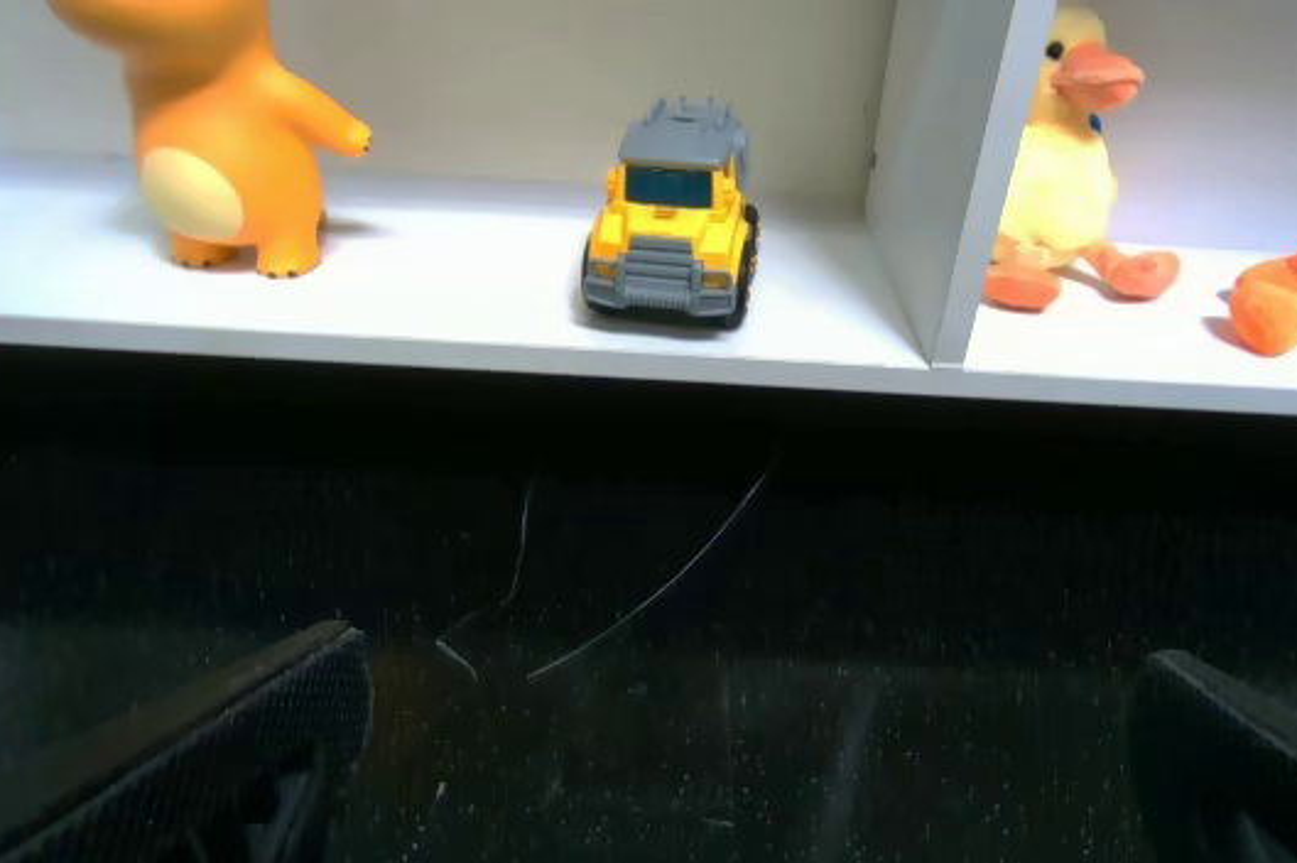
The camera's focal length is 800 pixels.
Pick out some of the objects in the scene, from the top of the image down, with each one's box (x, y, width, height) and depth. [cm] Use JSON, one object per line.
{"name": "orange dinosaur figurine", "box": [49, 0, 324, 277], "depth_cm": 29.7}
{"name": "yellow duck plush toy", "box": [986, 7, 193, 304], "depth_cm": 34.1}
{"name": "yellow toy truck", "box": [581, 98, 179, 231], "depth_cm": 28.1}

